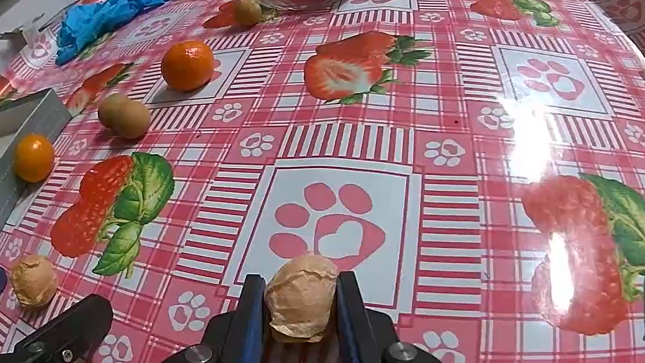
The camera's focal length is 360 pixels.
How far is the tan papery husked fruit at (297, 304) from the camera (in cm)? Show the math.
Actual size ≈ 3.0 cm
Edges: (290, 343), (307, 253)
Apparent size = sqrt((307 - 290)^2 + (343 - 253)^2) = 92 px
Distance from the camera = focal length * actual size / apparent size = 360 * 3.0 / 92 = 11.7 cm
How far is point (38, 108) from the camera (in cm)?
23.4
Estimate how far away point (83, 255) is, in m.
0.168
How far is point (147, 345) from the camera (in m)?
0.129
